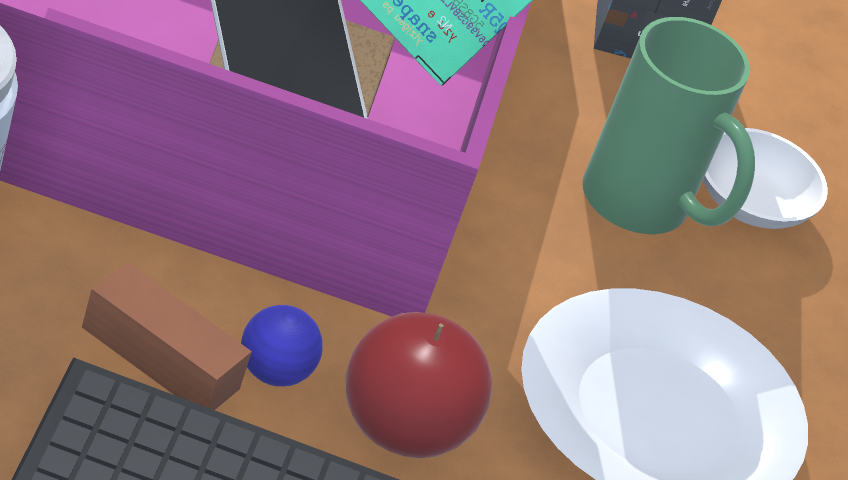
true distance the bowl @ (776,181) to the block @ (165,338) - 1.4 ft
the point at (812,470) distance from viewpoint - 5.2 ft
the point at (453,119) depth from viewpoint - 5.7 ft
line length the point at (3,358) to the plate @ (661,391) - 1.2 ft
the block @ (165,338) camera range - 4.9 ft
